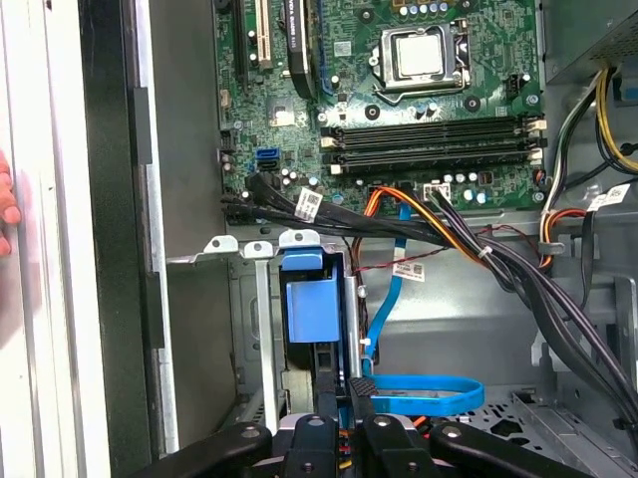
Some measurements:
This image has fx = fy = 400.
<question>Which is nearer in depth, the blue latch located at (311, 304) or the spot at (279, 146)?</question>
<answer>The blue latch located at (311, 304), by the look of it.</answer>
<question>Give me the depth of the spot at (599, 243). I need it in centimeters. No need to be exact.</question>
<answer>23 cm from the camera.</answer>
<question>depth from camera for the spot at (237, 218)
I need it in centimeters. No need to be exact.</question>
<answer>Close to 31 cm.</answer>
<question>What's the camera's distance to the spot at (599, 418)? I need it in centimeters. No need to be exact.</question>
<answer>That's 25 cm.</answer>
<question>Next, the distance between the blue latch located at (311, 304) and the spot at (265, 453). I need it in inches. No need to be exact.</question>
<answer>Around 3 in.</answer>
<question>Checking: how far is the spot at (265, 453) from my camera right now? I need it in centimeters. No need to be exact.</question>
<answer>10 cm or so.</answer>
